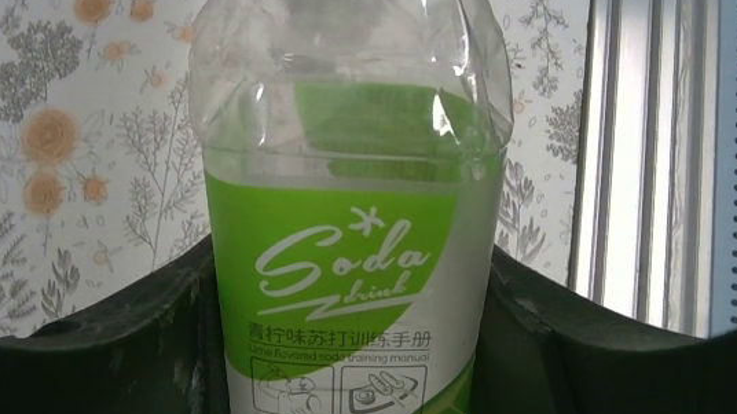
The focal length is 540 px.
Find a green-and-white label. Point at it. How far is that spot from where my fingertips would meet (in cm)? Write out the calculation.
Where the fingertips would meet: pixel (349, 227), depth ≈ 14.9 cm
Green-and-white label: pixel (352, 289), depth ≈ 8.6 cm
Ahead = object depth - fingertip depth = 8.6 - 14.9 = -6.3 cm
Right of the fingertips ≈ 0.0 cm
Down from the fingertips ≈ 0.2 cm
Distance = sqrt(ahead^2 + right^2 + down^2) = sqrt((-6.3)^2 + 0.0^2 + 0.2^2) = 6.3 cm
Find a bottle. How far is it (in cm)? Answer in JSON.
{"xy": [352, 96], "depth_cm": 7.9}
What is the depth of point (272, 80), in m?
0.081
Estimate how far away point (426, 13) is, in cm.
8.1
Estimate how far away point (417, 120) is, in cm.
7.9
